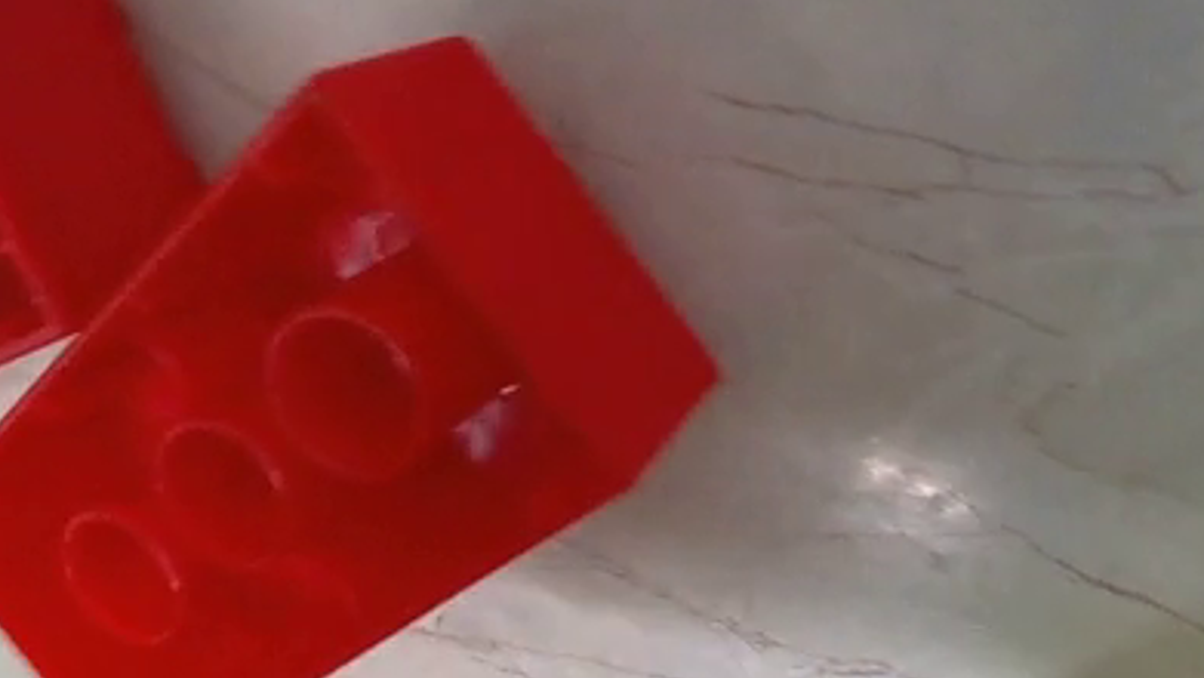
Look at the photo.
Query: Estimate how far from the lens the red lego @ (398, 352) is. Tell me briefly.
Result: Roughly 0.078 m.
Query: Quick check: the red lego @ (398, 352) wider than 0.01 m? Reply YES or NO.
Result: YES
